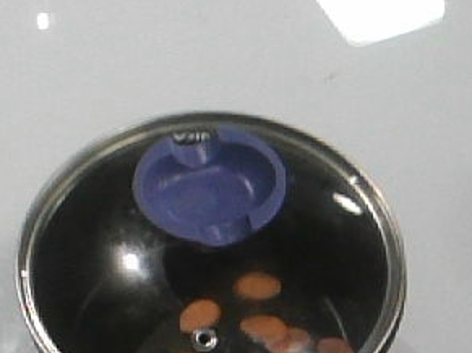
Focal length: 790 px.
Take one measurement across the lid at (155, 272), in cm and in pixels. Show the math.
Physical size: about 16.8 cm
Edges: (20, 272), (403, 272)
Size in the image = 403 - 20 = 383 px
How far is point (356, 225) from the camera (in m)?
0.372
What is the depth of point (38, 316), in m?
0.337
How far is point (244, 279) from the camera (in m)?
0.436
